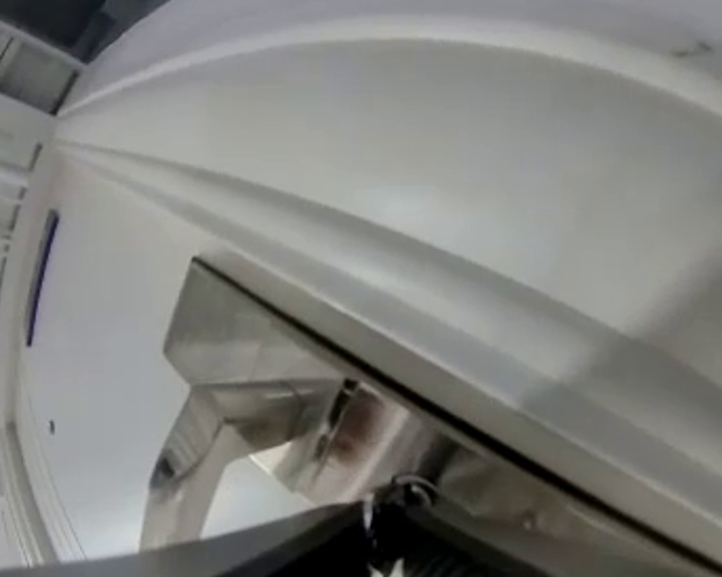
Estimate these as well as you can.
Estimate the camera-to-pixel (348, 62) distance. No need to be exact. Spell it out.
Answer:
Eleven centimetres.
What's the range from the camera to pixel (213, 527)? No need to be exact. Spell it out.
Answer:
Seventeen centimetres.
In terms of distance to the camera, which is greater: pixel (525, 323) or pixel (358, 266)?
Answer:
Pixel (358, 266).
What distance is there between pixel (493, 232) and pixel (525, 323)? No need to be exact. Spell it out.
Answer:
Three centimetres.
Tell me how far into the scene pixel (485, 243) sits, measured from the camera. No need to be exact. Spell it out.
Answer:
Nine centimetres.
